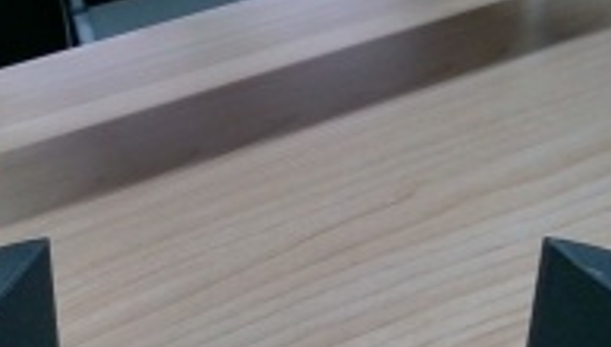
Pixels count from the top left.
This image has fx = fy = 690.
Which sits closer to the camera, the point at [439, 320] or the point at [124, 115], in this frame? Answer in a sentence.
From the camera's viewpoint, the closer of the point at [439, 320] and the point at [124, 115] is the point at [439, 320].

Which is closer to where the photo was taken from, the point at [461, 130] or the point at [483, 77]? Answer in a sentence.
Checking the point at [461, 130] against the point at [483, 77], the one with less depth is the point at [461, 130].

Distance of the point at [426, 93] from the lens? Answer in a sentence.
Along the camera's viewing axis, the point at [426, 93] is 43.5 centimetres out.

Nearer to camera: the point at [565, 162], or the point at [442, 121]? Answer in a sentence.
Comparing how far the point at [565, 162] and the point at [442, 121] are from the camera, the nearer is the point at [565, 162].

